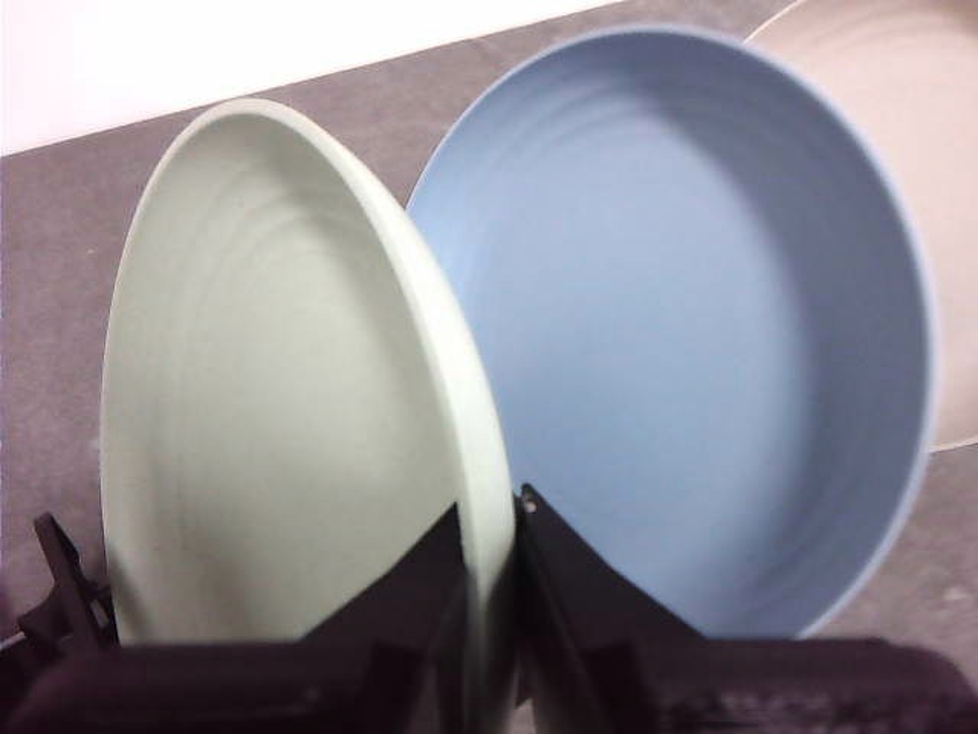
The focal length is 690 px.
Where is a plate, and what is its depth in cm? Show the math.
Location: (674, 248)
Endpoints: (588, 37), (817, 626)
Apparent span = √((817 - 588)² + (626 - 37)²) = 632 px
True span ≈ 18.0 cm
Depth = focal length × true span / apparent span = 690 × 18.0 / 632 = 19.7 cm
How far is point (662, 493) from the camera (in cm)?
21.8
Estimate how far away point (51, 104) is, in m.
0.429
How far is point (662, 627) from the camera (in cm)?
8.1
